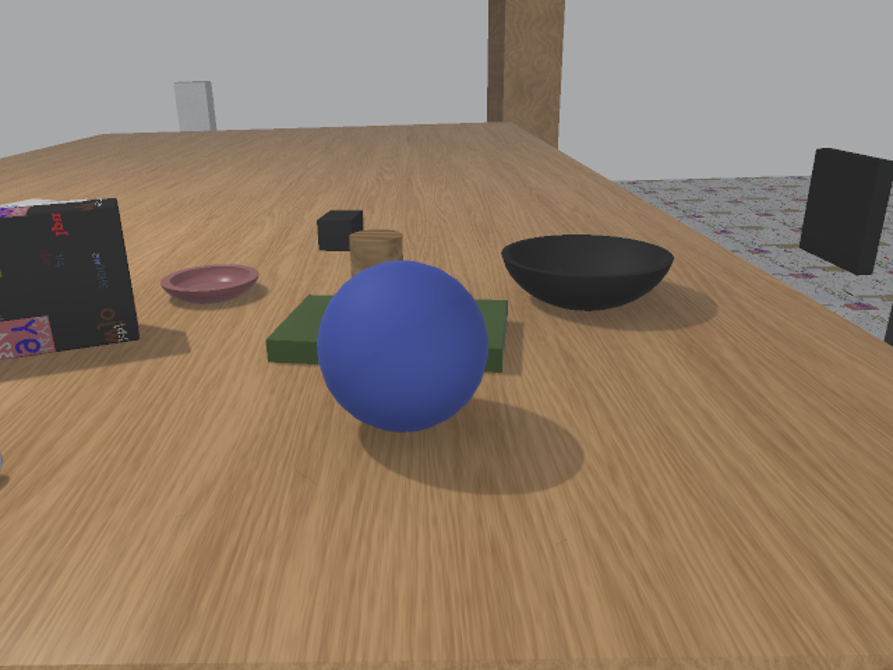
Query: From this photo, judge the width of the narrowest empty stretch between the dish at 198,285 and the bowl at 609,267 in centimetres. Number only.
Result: 13.2
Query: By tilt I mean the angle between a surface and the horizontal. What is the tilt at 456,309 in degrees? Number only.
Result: 50
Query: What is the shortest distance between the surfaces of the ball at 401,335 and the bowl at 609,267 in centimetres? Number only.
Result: 8.8
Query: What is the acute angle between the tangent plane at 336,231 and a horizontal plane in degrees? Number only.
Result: 90
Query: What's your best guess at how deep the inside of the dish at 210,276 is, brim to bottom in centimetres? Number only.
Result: 0.7
